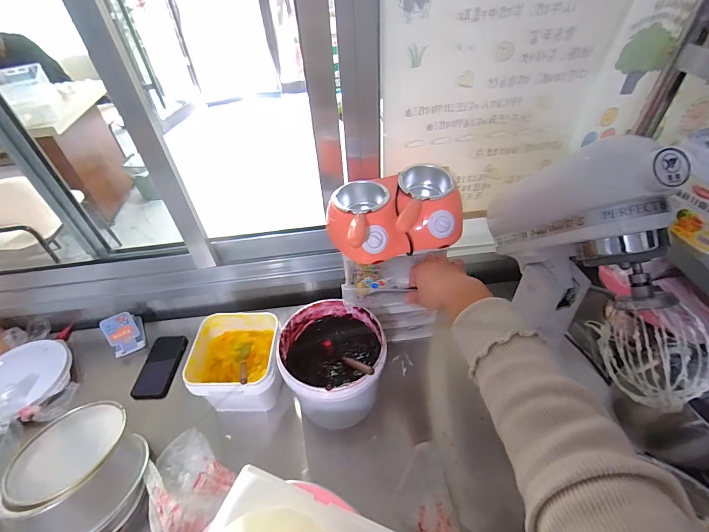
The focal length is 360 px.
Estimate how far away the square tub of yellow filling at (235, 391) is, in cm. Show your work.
Edges: (182, 376), (281, 377)
Physical size: about 20.9 cm
Size in pixels = sqrt((281 - 182)^2 + (377 - 376)^2) = 99 px
Distance = focal length * physical size / size in pixels = 360 * 20.9 / 99 = 76.0 cm
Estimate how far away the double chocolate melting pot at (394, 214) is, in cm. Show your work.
Edges: (326, 228), (461, 198)
Physical size: about 25.1 cm
Size in pixels = sqrt((461 - 326)^2 + (228 - 198)^2) = 138 px
Distance = focal length * physical size / size in pixels = 360 * 25.1 / 138 = 65.5 cm
